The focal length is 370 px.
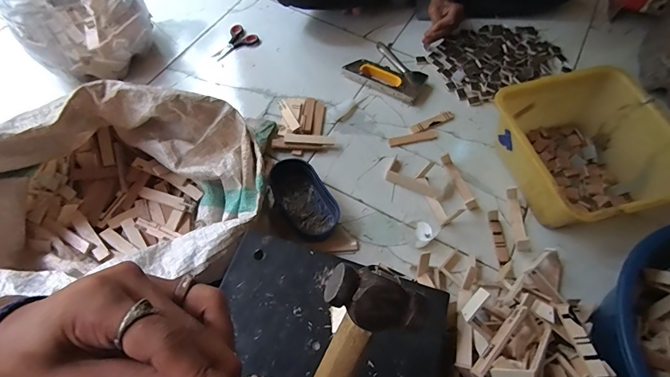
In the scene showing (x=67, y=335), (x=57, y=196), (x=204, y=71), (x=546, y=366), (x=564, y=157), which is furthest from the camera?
(x=204, y=71)

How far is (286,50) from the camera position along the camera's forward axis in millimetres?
854

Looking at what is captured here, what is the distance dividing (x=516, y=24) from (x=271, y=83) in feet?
1.96

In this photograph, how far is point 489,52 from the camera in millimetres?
822

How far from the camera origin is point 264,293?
1.507 ft

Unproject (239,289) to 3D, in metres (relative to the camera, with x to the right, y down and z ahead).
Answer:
(-0.119, 0.126, 0.460)

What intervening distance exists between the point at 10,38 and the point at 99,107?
563 mm

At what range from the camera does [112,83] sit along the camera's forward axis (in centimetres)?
53.8

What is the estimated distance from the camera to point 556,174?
691mm

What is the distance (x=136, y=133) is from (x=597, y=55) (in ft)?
3.22

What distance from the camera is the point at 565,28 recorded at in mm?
878

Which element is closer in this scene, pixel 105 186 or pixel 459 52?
pixel 105 186

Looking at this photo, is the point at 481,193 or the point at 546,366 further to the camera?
the point at 481,193

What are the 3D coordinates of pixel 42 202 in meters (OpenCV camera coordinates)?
(-0.477, 0.023, 0.603)

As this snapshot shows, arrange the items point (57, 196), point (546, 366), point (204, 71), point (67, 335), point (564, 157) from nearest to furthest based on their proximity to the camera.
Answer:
point (67, 335) < point (546, 366) < point (57, 196) < point (564, 157) < point (204, 71)

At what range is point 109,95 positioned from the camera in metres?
0.54

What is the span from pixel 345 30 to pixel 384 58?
129 millimetres

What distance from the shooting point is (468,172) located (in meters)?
0.70

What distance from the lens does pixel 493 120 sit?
75.3cm

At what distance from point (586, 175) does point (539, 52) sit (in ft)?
1.06

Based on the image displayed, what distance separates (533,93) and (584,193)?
0.20m

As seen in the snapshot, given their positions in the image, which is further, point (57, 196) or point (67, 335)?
point (57, 196)

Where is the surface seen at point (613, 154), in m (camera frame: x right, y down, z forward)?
(0.523, -0.064, 0.694)
